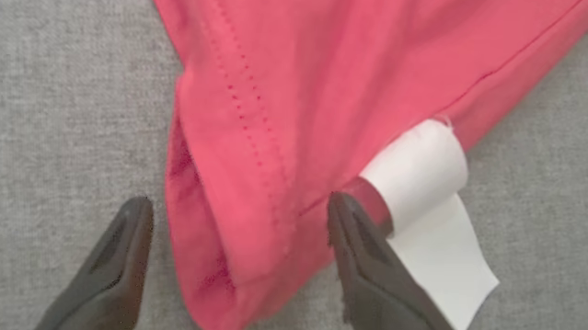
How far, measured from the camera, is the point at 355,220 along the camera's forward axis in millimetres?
97

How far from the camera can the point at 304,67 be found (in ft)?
0.354

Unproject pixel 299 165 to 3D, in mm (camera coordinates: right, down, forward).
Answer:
(1, 0, 100)

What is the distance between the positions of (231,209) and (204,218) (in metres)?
0.014

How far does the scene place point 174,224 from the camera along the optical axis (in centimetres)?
10.1

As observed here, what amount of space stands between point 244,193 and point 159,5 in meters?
0.060

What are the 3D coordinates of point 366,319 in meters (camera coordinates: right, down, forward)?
(0.013, 0.028, 0.084)

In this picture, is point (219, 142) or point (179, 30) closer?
point (219, 142)

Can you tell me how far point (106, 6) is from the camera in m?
0.113

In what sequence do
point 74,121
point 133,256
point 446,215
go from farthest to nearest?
1. point 446,215
2. point 74,121
3. point 133,256

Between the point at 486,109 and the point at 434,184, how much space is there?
0.110 ft

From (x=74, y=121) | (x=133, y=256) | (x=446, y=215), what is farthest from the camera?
(x=446, y=215)

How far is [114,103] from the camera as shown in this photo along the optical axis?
10.8 centimetres

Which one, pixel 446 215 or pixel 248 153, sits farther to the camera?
pixel 446 215

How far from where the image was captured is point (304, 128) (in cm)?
10.6

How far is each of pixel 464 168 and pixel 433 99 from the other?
0.070ft

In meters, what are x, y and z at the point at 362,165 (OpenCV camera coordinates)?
(0.017, 0.000, 0.119)

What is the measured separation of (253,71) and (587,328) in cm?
13.9

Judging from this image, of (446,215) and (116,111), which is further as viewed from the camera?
(446,215)

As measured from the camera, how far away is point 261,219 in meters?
0.091

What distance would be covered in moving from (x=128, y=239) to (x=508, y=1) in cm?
13.9

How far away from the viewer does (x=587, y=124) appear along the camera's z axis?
16.9 cm

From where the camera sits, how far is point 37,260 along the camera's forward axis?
94 mm
